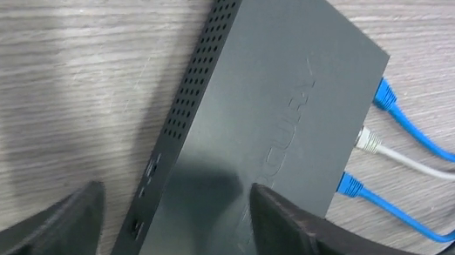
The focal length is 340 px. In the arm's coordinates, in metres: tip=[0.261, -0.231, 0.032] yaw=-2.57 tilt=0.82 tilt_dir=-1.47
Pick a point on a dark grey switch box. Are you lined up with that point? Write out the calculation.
Dark grey switch box: pixel (282, 76)
Going straight down, the gripper lands at: (176, 191)
Gap right in the picture: about 0.049 m
Gap up in the picture: about 0.050 m
Picture right, in the arm's axes = (cos(yaw), sin(yaw)) = (cos(-2.57), sin(-2.57)) = (-0.841, -0.541)
Picture up, in the arm's axes = (-sin(yaw), cos(yaw)) = (0.541, -0.841)
Move = gap right * picture right + gap up * picture up = 0.049 * (-0.841, -0.541) + 0.050 * (0.541, -0.841) = (-0.014, -0.069) m
New position = tip + move = (0.261, -0.231) + (-0.014, -0.069) = (0.247, -0.300) m
Distance to move = sqrt((-0.014)^2 + (-0.069)^2) = 0.070 m
Lined up (within 0.02 m)? 0.070 >= 0.02, so no
